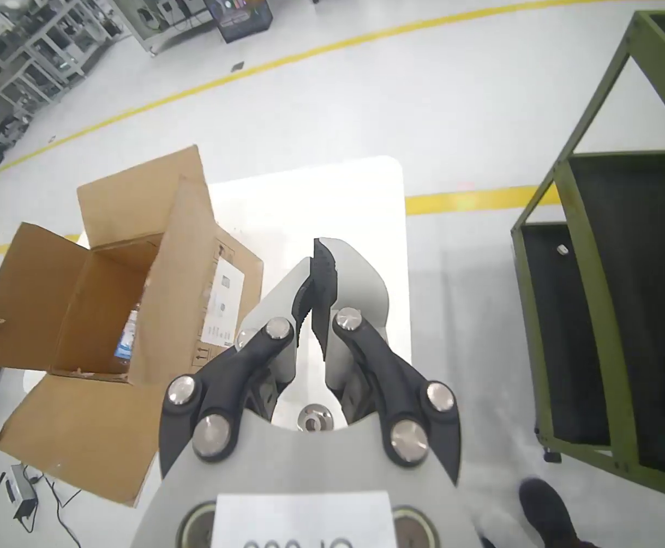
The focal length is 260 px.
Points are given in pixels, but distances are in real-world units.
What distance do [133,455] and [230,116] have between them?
2.182 metres

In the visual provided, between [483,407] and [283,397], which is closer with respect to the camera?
[283,397]

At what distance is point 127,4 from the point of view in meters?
2.211

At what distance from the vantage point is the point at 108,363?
0.482 metres

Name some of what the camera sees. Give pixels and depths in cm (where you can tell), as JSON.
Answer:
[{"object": "green cart", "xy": [605, 308]}, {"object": "box", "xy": [101, 285], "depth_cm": 48.2}, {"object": "metal flange", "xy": [313, 418], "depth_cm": 41.1}]

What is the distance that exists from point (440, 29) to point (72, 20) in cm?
457.7

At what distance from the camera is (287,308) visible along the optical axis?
0.327ft

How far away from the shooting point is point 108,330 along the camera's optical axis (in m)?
0.488

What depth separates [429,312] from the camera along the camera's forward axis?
1.042 m

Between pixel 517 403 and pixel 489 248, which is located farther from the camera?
pixel 489 248

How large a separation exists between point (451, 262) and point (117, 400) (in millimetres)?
1107

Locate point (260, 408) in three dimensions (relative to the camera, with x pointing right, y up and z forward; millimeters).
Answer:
(-23, -41, 80)

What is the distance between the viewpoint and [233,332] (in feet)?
1.362

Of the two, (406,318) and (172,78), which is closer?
(406,318)

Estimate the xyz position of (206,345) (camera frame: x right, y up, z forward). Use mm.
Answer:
(-177, -101, 356)

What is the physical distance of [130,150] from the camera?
2.078 meters

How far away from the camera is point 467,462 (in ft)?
2.797

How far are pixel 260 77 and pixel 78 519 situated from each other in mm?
2881
